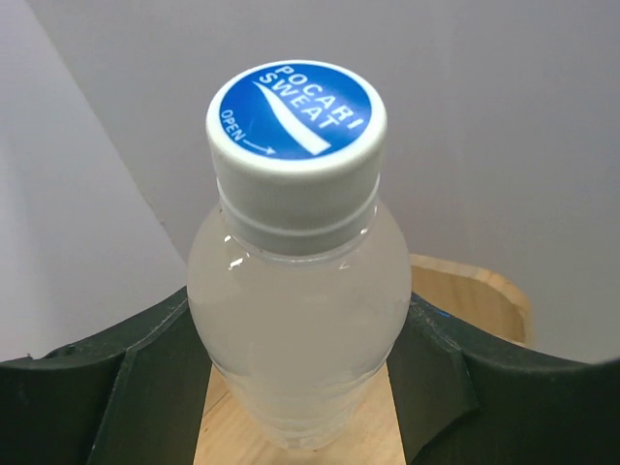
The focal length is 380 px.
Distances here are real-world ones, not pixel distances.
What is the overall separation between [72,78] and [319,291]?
47.8 cm

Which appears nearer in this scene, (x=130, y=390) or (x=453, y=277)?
(x=130, y=390)

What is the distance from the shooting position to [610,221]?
0.404m

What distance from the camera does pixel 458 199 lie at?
426 millimetres

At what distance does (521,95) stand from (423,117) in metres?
0.089

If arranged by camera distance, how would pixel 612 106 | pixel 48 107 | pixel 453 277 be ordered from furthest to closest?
pixel 48 107, pixel 612 106, pixel 453 277

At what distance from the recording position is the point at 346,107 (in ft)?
0.209

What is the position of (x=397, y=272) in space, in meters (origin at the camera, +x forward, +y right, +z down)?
(0.098, 0.025, 0.009)

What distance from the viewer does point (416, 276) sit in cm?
32.0

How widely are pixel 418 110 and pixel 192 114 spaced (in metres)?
0.248

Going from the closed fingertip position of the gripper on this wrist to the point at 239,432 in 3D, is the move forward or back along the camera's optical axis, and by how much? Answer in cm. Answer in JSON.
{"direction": "forward", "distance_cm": 14.7}

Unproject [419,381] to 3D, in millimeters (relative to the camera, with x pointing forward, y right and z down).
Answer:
(94, 29, 36)

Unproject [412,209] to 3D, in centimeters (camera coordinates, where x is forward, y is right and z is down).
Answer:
(44.6, 12.9, -3.1)

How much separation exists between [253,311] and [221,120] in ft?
0.135

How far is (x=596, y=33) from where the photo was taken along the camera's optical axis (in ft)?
1.038

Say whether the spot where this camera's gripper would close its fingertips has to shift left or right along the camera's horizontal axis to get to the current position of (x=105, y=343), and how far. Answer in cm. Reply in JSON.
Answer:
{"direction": "left", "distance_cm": 4.0}

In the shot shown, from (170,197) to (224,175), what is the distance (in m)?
0.468

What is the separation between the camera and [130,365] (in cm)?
7.1

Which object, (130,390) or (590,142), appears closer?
(130,390)

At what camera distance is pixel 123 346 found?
0.077m

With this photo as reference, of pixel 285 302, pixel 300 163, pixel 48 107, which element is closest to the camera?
pixel 300 163

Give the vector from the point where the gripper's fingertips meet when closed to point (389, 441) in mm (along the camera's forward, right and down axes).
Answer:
(102, 60, 119)

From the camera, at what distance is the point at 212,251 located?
0.294 feet

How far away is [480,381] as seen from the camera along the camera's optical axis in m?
0.062

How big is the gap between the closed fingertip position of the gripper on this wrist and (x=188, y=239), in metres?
0.416

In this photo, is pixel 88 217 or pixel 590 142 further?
pixel 88 217
